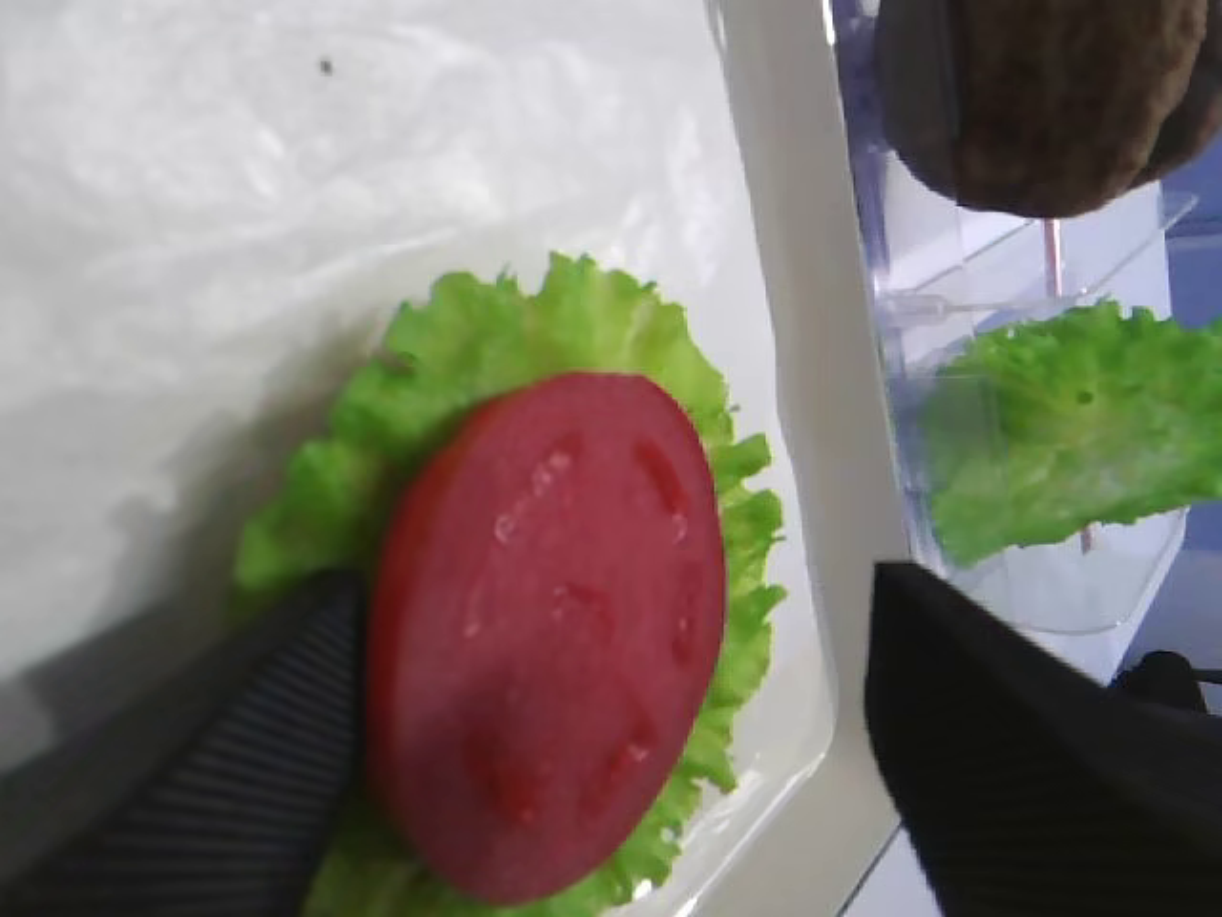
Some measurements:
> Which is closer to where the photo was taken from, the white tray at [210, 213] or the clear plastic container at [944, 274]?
white tray
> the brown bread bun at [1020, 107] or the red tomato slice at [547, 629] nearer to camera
red tomato slice
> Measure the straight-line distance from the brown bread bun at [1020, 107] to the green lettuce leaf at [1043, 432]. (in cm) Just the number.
9.9
